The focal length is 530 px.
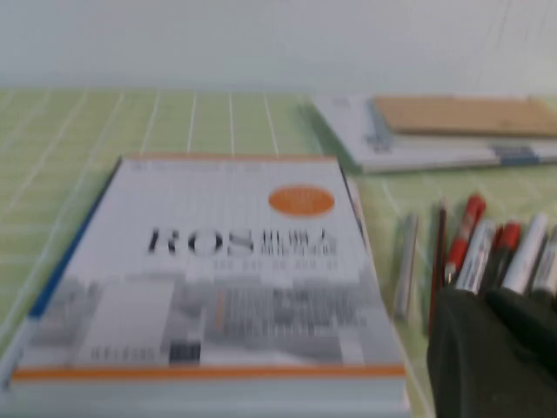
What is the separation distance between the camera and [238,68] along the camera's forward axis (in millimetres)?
732

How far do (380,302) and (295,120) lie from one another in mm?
394

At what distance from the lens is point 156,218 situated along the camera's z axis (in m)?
0.377

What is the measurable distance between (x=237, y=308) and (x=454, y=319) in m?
0.206

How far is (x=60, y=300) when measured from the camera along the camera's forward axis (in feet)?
0.971

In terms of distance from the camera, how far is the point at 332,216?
0.385 meters

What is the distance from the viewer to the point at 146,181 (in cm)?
42.7

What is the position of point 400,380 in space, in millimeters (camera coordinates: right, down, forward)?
(61, 79, 256)

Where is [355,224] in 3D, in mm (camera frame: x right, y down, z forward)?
(59, 6, 376)

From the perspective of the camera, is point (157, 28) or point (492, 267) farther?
point (157, 28)

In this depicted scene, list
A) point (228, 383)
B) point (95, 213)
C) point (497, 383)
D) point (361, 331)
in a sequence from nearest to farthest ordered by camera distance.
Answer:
point (497, 383) → point (228, 383) → point (361, 331) → point (95, 213)

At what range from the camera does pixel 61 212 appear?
0.446 m

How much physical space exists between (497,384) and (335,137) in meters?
0.550

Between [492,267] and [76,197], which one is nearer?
[492,267]

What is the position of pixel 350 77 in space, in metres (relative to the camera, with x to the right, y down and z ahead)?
(0.109, -0.196, 0.750)

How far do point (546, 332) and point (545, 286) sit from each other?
298 mm

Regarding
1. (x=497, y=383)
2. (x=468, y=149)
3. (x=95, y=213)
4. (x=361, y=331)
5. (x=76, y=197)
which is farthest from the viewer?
(x=468, y=149)

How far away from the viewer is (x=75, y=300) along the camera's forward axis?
0.972 feet

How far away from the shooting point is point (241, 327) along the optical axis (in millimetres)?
281

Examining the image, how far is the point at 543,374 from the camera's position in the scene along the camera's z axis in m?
0.079

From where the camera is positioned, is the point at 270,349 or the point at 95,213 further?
the point at 95,213

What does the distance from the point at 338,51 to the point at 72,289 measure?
54.2cm

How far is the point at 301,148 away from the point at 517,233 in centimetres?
24.4
